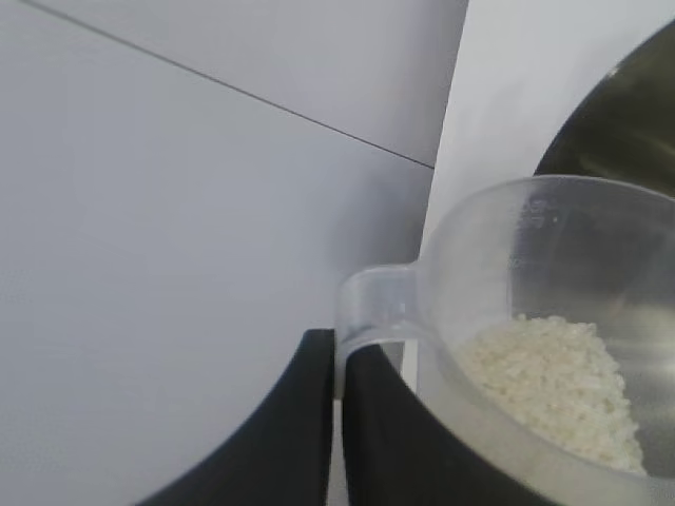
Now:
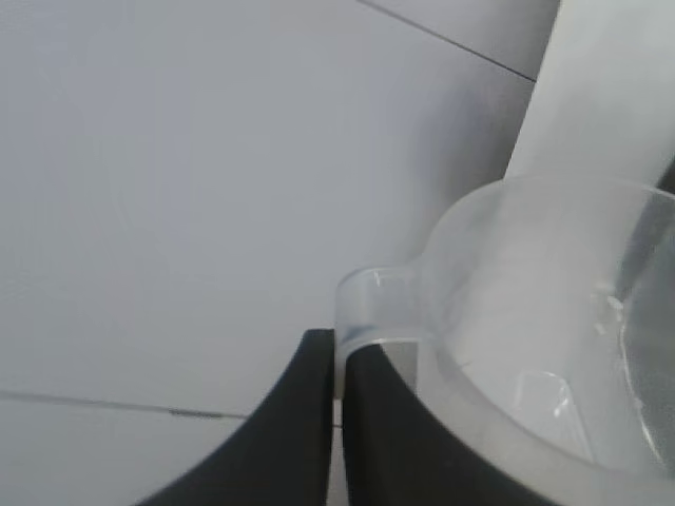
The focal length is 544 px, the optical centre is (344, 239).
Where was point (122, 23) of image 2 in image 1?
[10, 150]
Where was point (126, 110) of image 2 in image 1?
[19, 232]
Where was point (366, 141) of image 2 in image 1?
[278, 232]
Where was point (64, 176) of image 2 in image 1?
out of view
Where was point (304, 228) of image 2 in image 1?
[226, 328]
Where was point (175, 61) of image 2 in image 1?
[67, 179]
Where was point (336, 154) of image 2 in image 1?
[249, 248]
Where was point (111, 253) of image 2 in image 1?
[12, 386]
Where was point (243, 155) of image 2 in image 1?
[148, 261]
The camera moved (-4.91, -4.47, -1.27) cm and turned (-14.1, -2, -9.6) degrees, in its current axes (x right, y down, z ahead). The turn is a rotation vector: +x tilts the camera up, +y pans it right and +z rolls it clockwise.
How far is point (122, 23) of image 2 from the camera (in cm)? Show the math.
In image 1: (10, 150)
Lens distortion: small
With the camera's turn undone = (10, 150) rotated by (14.1, 2, 9.6) degrees = (40, -51)
Disparity in x = 40 − 122 = -82 px
Pixels from centre = 40 − 344 = -304 px
Depth = (focal length × move right − pixels from centre × move ahead) / disparity = (544 × (-4.91) − (-304) × (-1.27)) / (-82) = (-2671.04 − 386.08) / (-82) = -3057.12 / (-82) = 37.3 cm
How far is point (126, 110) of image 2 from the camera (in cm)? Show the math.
In image 1: (19, 232)
Lens distortion: small
With the camera's turn undone = (19, 232) rotated by (14.1, 2, 9.6) degrees = (47, 42)
Disparity in x = 47 − 126 = -79 px
Pixels from centre = 47 − 344 = -297 px
Depth = (focal length × move right − pixels from centre × move ahead) / disparity = (544 × (-4.91) − (-297) × (-1.27)) / (-79) = (-2671.04 − 377.19) / (-79) = -3048.23 / (-79) = 38.6 cm
